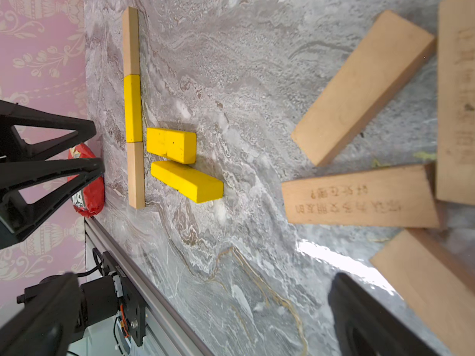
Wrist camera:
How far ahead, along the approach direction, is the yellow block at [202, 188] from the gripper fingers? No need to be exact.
12 centimetres

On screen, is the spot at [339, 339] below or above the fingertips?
Below

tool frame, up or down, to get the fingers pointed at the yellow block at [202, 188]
Down

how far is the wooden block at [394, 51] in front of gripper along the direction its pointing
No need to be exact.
6 centimetres

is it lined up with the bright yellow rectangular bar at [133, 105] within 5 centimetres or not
No

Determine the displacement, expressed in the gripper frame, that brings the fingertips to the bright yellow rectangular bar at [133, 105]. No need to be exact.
Left 10 centimetres, down 3 centimetres, forward 29 centimetres

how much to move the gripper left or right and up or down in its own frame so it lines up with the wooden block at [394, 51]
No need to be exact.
Right 8 centimetres, up 7 centimetres

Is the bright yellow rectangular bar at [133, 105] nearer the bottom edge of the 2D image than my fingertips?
No

